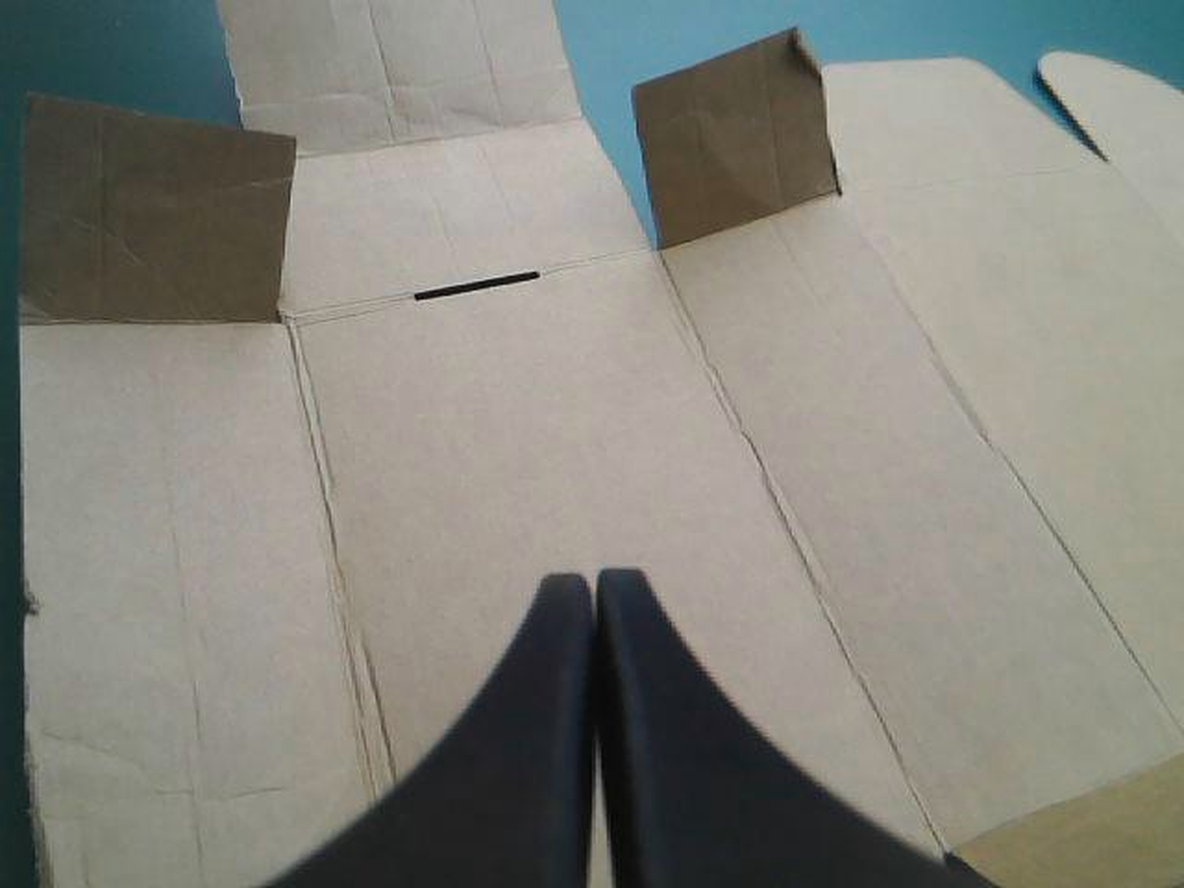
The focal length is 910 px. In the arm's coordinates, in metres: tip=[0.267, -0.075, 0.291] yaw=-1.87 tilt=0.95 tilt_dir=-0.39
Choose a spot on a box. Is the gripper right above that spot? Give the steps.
Box: pixel (481, 463)
Where the gripper would land: (516, 862)
Error right in the picture ≈ -0.017 m
Error up in the picture ≈ 0.147 m
Picture right, in the arm's axes = (cos(yaw), sin(yaw)) = (cos(-1.87), sin(-1.87)) = (-0.295, -0.956)
Picture up, in the arm's axes = (-sin(yaw), cos(yaw)) = (0.956, -0.295)
Move = error right × picture right + error up × picture up = -0.017 × (-0.295, -0.956) + 0.147 × (0.956, -0.295) = (0.146, -0.027) m
Target = tip + move = (0.267, -0.075) + (0.146, -0.027) = (0.413, -0.102) m
Distance to move = √(0.146² + (-0.027)²) = 0.148 m
Lined up (within 0.02 m)? 0.148 ≥ 0.02, so no
